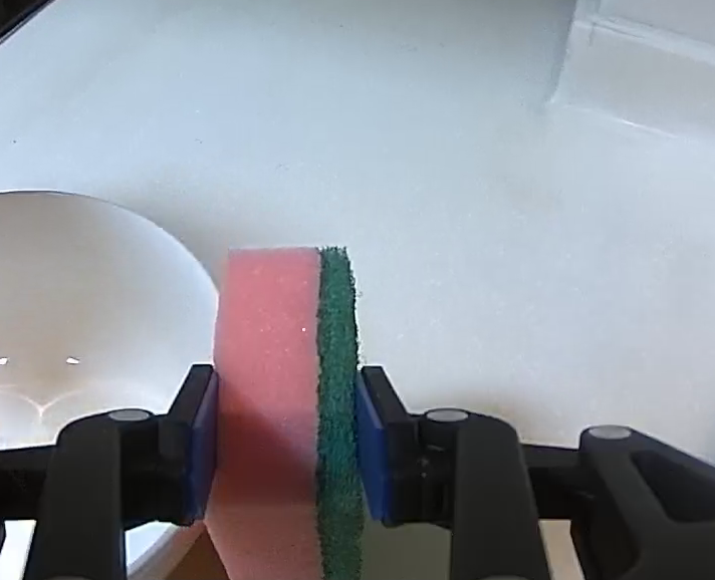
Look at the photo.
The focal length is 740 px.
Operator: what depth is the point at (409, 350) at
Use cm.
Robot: About 30.3 cm.
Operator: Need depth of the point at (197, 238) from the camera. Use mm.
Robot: About 336 mm.
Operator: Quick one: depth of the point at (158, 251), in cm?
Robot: About 24.5 cm.
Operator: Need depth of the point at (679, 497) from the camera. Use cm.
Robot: About 7.9 cm.
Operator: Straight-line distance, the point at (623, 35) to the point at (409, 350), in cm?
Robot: About 21.1 cm.
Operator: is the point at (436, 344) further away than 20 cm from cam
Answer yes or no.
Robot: Yes.
